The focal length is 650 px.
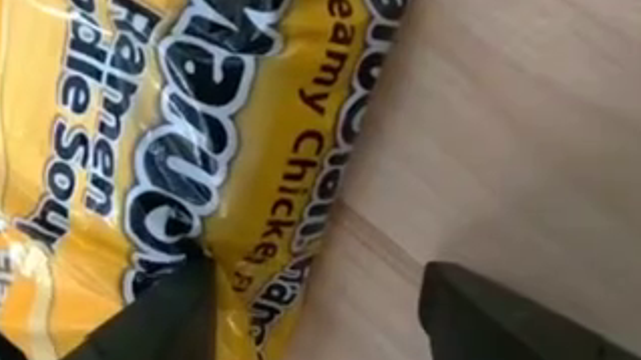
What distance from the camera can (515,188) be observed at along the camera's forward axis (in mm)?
103

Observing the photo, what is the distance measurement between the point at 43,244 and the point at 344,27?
64 millimetres

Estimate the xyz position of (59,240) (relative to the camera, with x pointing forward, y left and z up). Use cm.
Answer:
(11.0, 4.5, -1.0)

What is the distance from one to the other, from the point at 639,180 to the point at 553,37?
0.92 inches

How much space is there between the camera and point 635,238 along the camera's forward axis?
96 mm

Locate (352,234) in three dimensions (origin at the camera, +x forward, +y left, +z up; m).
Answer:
(0.118, -0.006, -0.010)

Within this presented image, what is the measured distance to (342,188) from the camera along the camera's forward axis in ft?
0.39

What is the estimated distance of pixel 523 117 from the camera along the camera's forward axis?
10.1 cm

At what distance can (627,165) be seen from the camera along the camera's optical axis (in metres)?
0.10

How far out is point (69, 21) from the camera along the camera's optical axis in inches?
4.00

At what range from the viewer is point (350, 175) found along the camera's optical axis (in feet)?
0.38

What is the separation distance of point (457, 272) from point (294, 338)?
4.0cm

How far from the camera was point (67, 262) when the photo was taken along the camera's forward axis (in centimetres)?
11.0

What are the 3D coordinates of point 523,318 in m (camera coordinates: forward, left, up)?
(0.083, -0.025, -0.017)

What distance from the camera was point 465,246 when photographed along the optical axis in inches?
4.28

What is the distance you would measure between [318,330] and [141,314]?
0.05 m

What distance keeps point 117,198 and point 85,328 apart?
2.5 centimetres

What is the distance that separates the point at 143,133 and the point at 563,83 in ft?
0.21
